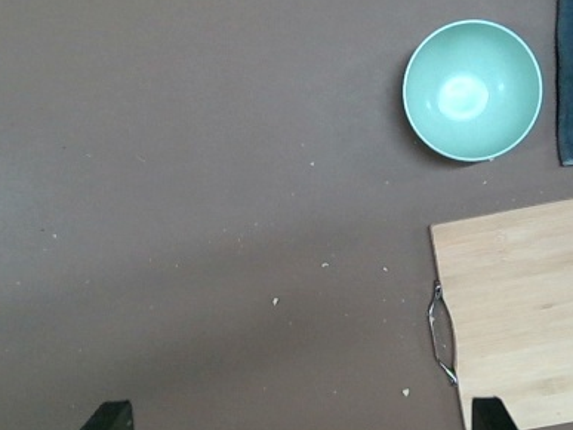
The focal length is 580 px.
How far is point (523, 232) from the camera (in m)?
0.594
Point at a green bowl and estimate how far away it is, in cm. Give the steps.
Location: (473, 92)
Endpoints: (472, 20), (472, 160)
Apparent size = 160 − 20 = 140 px
Actual size ≈ 13.6 cm
Depth = focal length × actual size ÷ apparent size = 580 × 13.6 ÷ 140 = 56.3 cm
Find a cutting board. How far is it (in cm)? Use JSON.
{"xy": [564, 309], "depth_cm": 59.9}
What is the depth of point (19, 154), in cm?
60.3
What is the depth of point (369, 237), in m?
0.606
